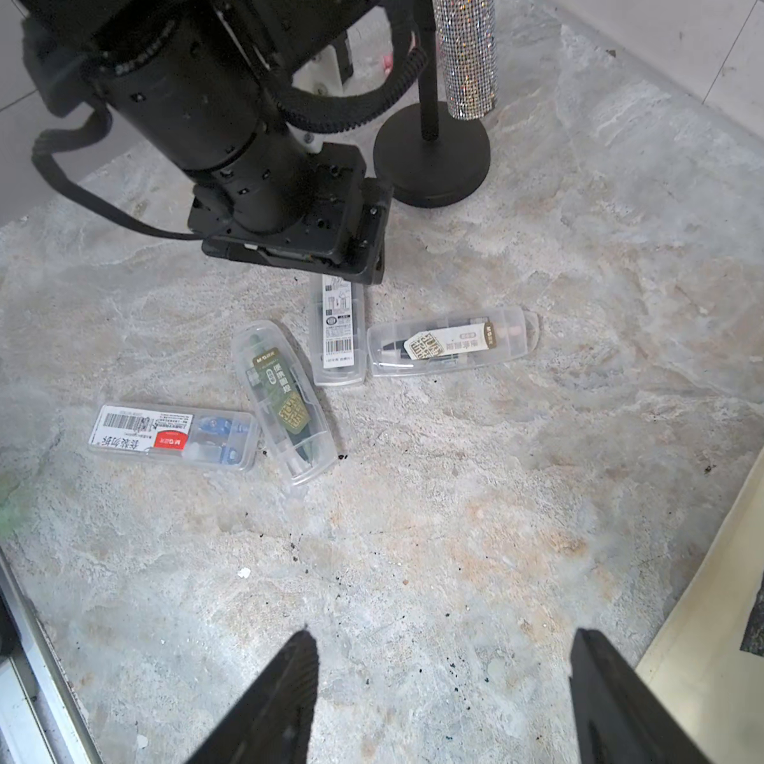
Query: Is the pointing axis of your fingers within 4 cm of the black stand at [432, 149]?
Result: no
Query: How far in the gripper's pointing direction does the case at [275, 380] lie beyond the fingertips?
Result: Something like 26.3 cm.
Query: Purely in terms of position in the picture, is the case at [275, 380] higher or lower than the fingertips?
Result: The case at [275, 380] is higher in the picture.
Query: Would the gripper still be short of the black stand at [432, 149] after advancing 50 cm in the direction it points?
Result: no
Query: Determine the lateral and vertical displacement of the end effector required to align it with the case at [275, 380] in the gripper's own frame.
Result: It's 14.5 cm to the left and 5.6 cm down.
